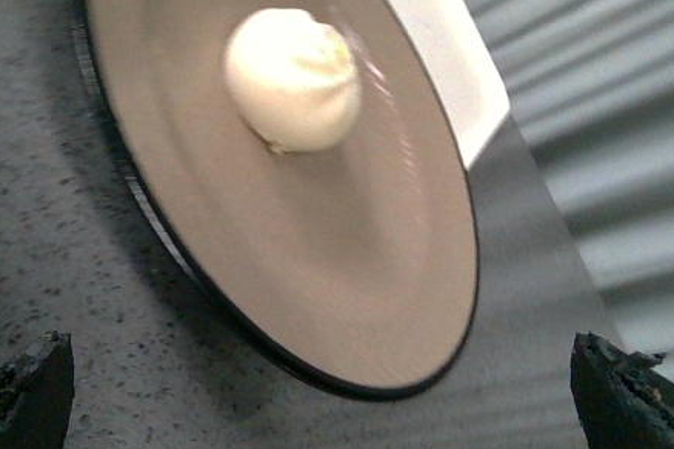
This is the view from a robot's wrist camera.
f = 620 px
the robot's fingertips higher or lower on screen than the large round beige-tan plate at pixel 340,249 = lower
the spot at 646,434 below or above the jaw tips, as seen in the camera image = below
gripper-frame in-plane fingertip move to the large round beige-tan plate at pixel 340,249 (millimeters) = 25 to the right / 69 down
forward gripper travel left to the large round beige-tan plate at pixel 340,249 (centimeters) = 13.5
